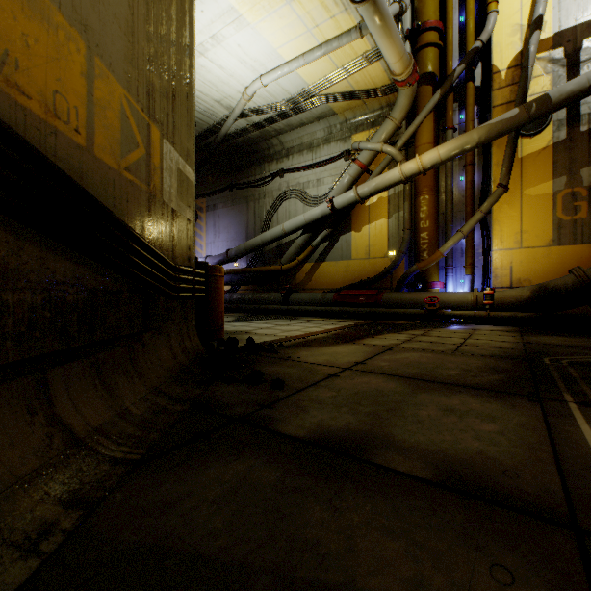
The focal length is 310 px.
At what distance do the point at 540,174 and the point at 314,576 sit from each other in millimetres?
10402

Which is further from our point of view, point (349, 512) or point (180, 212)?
point (180, 212)

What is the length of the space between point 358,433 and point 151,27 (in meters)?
3.21

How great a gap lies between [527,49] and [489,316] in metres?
6.92

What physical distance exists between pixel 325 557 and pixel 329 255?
11058 mm

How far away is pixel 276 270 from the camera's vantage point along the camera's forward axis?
1174 cm

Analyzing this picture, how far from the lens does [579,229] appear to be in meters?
7.60

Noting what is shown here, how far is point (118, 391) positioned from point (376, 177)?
30.6 feet

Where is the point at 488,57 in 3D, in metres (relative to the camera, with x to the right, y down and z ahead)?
(5.67, -7.01, 8.96)

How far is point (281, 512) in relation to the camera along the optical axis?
105 centimetres

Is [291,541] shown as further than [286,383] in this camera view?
No

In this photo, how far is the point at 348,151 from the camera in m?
11.0

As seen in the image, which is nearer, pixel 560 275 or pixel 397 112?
pixel 560 275

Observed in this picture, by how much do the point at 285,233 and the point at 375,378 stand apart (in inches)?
366

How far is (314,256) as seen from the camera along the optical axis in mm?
12016

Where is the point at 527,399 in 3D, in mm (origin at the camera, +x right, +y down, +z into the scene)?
(1628, 729, 2151)

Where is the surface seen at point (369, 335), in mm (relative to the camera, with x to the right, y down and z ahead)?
(1311, 705, 5473)

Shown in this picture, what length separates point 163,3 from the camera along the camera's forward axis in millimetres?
2552

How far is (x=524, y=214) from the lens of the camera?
8232 millimetres

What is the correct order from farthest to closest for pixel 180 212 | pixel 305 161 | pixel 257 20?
pixel 305 161, pixel 257 20, pixel 180 212

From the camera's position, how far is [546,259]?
7981mm

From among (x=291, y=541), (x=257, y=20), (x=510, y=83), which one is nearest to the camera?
(x=291, y=541)

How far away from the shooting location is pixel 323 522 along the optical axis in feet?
3.31
